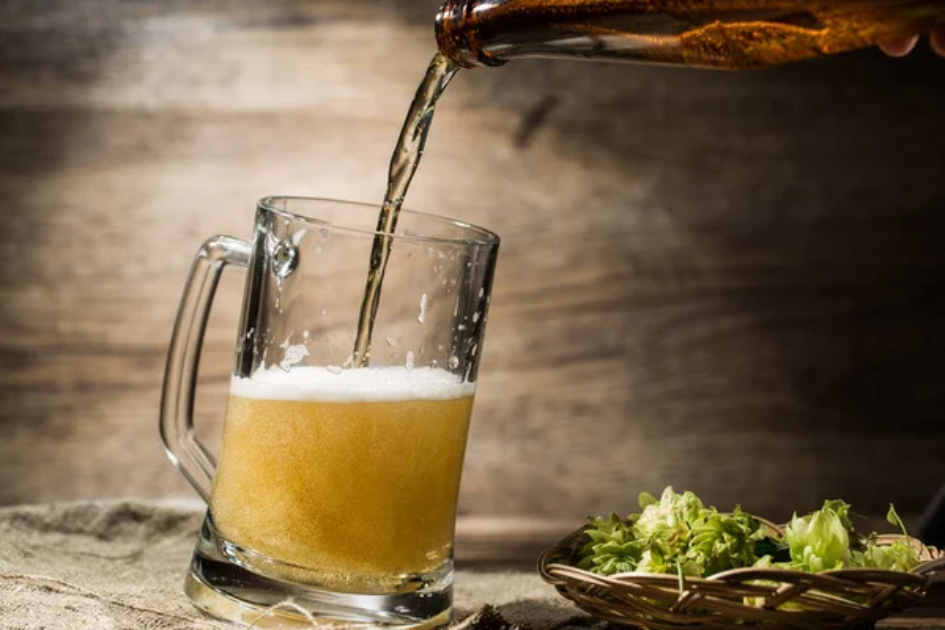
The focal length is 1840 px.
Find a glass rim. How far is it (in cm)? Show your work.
Location: (399, 237)
Edge pixels: (257, 202), (500, 240)
Size in pixels = √((500 − 257)² + (240 − 202)²) = 246 px
Physical size ≈ 8.7 cm
Distance from the camera = focal length × physical size / size in pixels = 1840 × 8.7 / 246 = 65.1 cm
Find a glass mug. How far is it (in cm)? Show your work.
Location: (334, 421)
Edge pixels: (306, 622), (363, 207)
Size in pixels = √((363 − 306)² + (622 − 207)²) = 419 px
Physical size ≈ 14.5 cm
Distance from the camera = focal length × physical size / size in pixels = 1840 × 14.5 / 419 = 63.7 cm
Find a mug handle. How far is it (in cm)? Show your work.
Location: (189, 363)
Edge pixels: (180, 470), (214, 237)
Size in pixels = √((214 − 180)² + (470 − 237)²) = 235 px
Physical size ≈ 8.9 cm
Distance from the camera = focal length × physical size / size in pixels = 1840 × 8.9 / 235 = 69.7 cm
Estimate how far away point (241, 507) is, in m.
0.639
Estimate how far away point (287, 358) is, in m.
0.634
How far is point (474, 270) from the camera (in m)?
0.645
